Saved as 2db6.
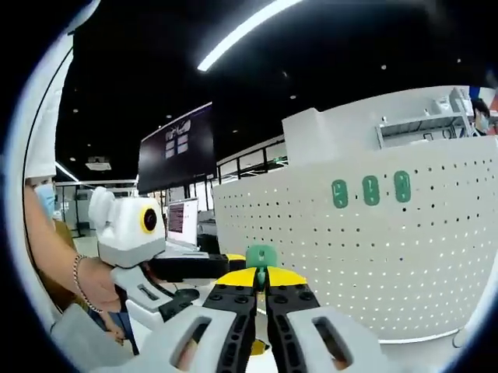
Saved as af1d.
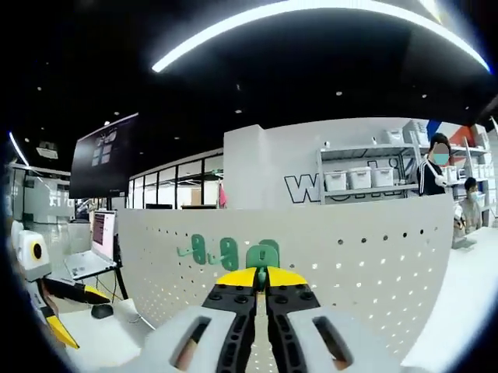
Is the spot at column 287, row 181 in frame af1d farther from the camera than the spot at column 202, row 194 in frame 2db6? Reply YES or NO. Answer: NO.
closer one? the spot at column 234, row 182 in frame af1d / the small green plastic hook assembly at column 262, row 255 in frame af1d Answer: The small green plastic hook assembly at column 262, row 255 in frame af1d.
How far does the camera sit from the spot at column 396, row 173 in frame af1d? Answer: 6.6 feet.
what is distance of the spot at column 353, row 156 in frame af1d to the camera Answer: 7.0 feet.
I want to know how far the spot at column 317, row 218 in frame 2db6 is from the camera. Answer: 0.9 feet.
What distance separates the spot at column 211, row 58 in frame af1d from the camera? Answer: 5.1 feet.
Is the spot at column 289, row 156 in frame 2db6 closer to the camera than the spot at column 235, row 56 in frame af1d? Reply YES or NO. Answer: NO.
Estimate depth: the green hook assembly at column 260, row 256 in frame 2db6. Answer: 0.4 feet.
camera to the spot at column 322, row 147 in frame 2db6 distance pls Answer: 8.3 feet.
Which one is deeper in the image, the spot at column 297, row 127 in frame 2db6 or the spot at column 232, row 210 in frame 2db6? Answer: The spot at column 297, row 127 in frame 2db6.
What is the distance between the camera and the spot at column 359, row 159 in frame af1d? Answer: 7.4 feet.
